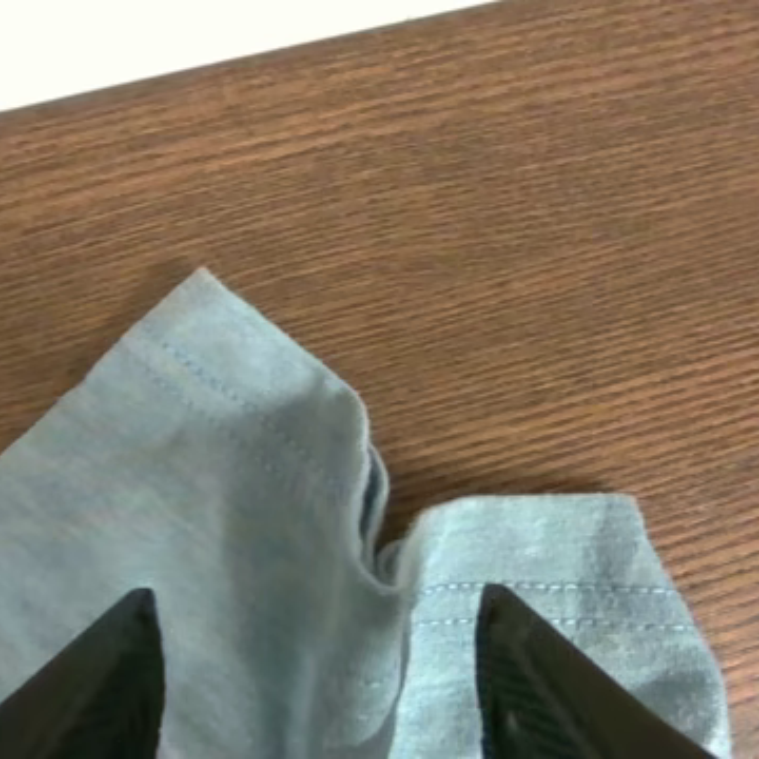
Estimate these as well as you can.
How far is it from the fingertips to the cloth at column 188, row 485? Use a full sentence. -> The Euclidean distance from the gripper fingertips to the cloth at column 188, row 485 is 0.042 m.
